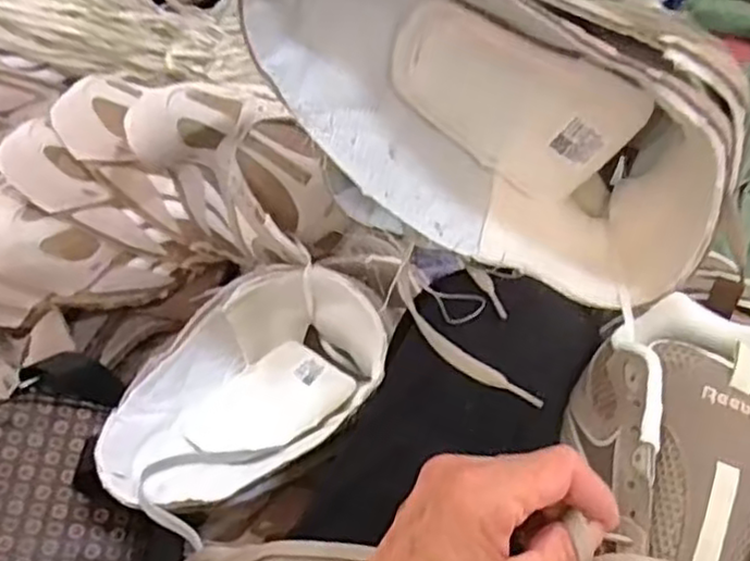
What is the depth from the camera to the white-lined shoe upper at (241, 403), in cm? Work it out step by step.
Opposite edges: (128, 507), (355, 280)
True size across the view ≈ 25.7 cm
Size in pixels = √((355 − 128)² + (507 − 280)²) = 321 px
Focal length ≈ 730 px
Depth = focal length × true size ÷ size in pixels = 730 × 25.7 ÷ 321 = 58.4 cm
